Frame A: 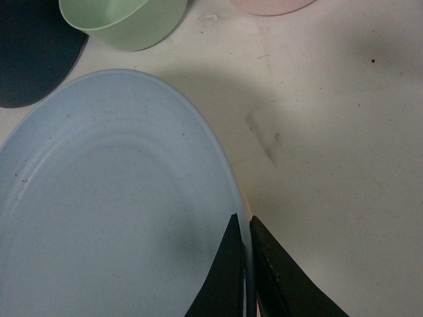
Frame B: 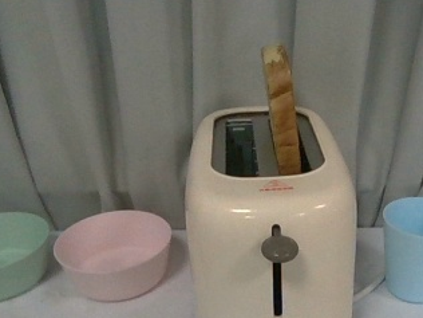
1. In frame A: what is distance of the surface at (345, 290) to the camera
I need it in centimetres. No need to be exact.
The surface at (345, 290) sits about 15 cm away.
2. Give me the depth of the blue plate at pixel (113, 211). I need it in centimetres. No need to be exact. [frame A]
Roughly 15 cm from the viewpoint.
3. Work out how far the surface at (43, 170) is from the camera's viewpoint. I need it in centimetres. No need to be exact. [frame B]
Maybe 61 cm.
